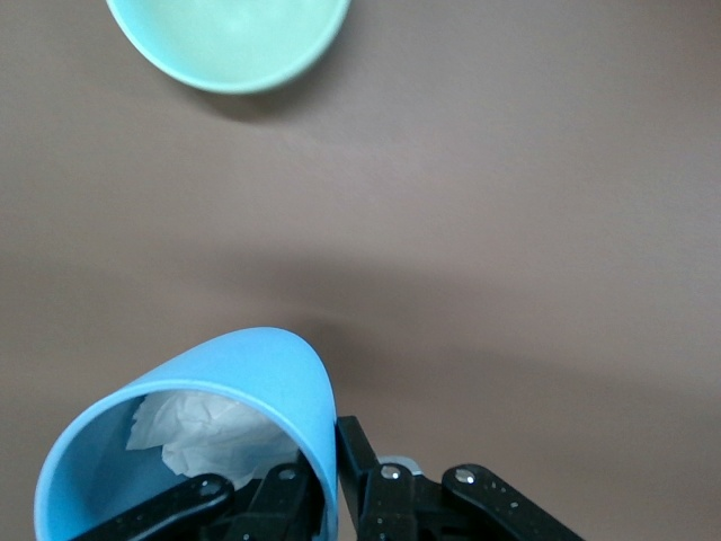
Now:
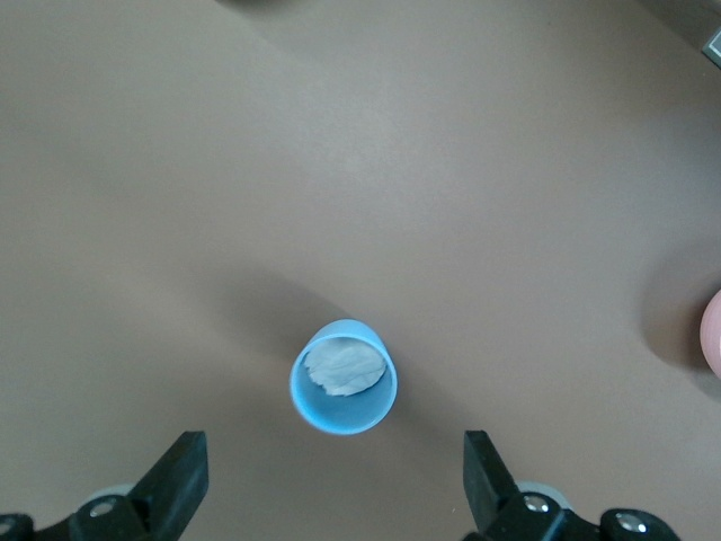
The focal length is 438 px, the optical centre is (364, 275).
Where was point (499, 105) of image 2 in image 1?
[641, 92]
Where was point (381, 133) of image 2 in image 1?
[510, 190]
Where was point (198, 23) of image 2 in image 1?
[239, 157]
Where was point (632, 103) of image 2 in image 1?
out of view
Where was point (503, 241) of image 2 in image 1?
[699, 251]
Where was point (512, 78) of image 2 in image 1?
[646, 51]
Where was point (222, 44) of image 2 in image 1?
[278, 170]
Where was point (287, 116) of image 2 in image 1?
[391, 220]
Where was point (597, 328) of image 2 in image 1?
out of view
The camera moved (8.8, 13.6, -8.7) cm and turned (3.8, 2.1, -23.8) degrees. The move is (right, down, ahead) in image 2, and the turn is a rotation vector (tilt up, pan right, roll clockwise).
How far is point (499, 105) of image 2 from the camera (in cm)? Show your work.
Same point in image 1: (641, 92)
Lens distortion: small
With the camera's turn undone = (641, 92) rotated by (-3.8, -2.1, 23.8) degrees = (657, 246)
Disparity in x = 657 - 499 = 158 px
Pixels from centre = 657 - 364 = 293 px
Depth = (focal length × move right - pixels from centre × move ahead) / disparity = (438 × 8.8 - 293 × (-8.7)) / 158 = (3854.4 - (-2549.1)) / 158 = 6403.5 / 158 = 40.5 cm
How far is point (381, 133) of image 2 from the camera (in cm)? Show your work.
Same point in image 1: (510, 190)
Lens distortion: small
With the camera's turn undone = (510, 190) rotated by (-3.8, -2.1, 23.8) degrees = (507, 281)
Disparity in y = 281 - 133 = 148 px
Pixels from centre = 281 - 275 = 6 px
Depth = (focal length × move down - pixels from centre × move ahead) / disparity = (438 × 13.6 - 6 × (-8.7)) / 148 = (5956.8 - (-52.2)) / 148 = 6009 / 148 = 40.6 cm
